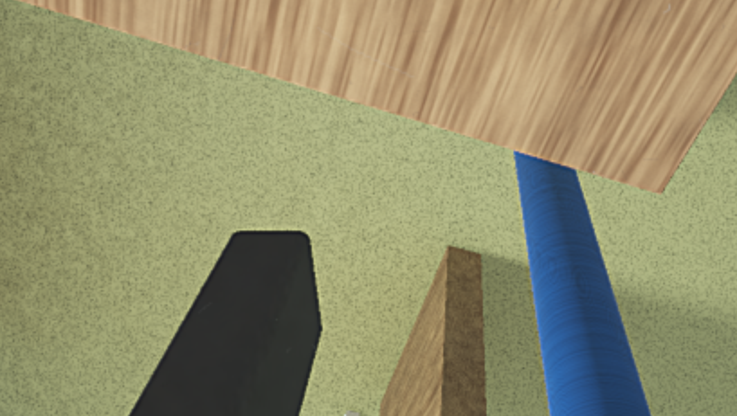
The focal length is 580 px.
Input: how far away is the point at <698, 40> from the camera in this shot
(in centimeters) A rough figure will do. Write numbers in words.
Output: twenty-eight centimetres
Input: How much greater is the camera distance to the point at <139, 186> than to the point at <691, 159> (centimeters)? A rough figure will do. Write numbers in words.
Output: twenty-four centimetres
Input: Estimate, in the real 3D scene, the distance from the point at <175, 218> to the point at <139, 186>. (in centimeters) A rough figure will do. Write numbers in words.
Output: ten centimetres
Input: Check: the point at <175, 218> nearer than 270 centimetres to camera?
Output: yes
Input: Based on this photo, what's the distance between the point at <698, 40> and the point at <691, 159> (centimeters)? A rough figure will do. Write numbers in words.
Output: ninety-six centimetres
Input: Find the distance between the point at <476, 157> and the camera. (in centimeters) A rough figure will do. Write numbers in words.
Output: one hundred eighteen centimetres
